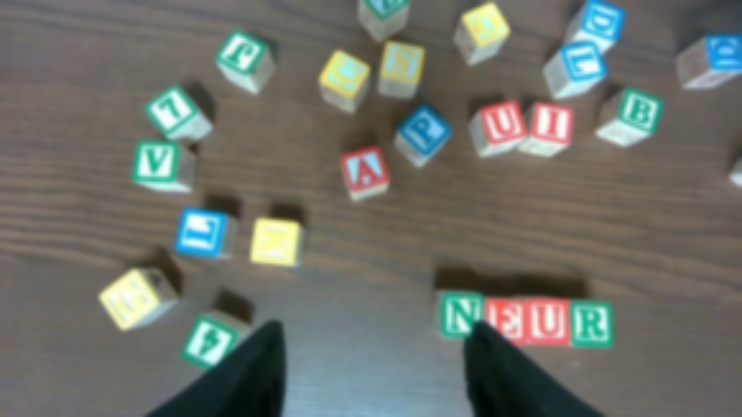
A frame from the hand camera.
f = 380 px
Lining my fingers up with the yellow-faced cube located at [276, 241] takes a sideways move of seven centimetres to the left.
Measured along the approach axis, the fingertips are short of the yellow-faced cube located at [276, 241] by fifteen centimetres.
